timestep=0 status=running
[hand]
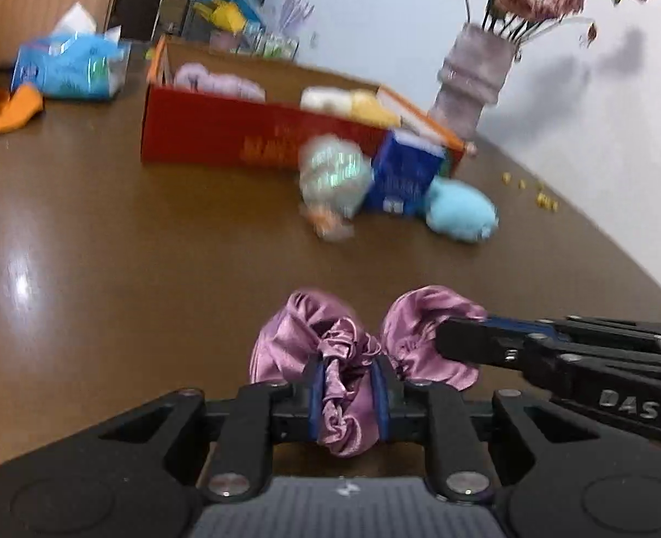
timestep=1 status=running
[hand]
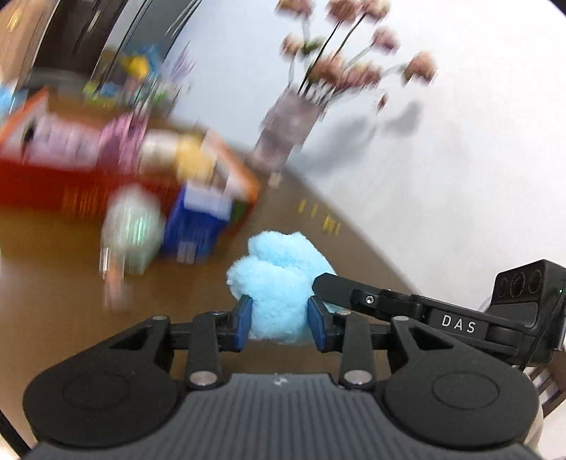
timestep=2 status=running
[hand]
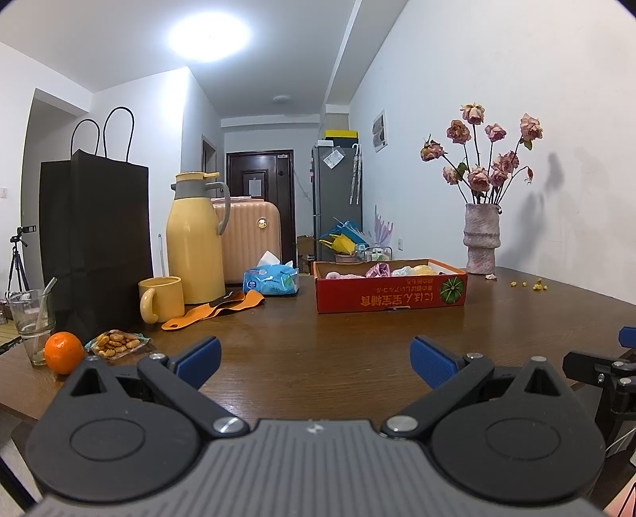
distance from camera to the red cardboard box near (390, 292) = 57.6 cm
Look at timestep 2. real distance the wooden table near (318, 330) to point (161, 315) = 30.5 cm
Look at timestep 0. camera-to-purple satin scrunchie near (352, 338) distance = 15.3 cm
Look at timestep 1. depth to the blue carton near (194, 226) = 25.4 cm
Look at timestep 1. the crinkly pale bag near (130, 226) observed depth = 20.7 cm
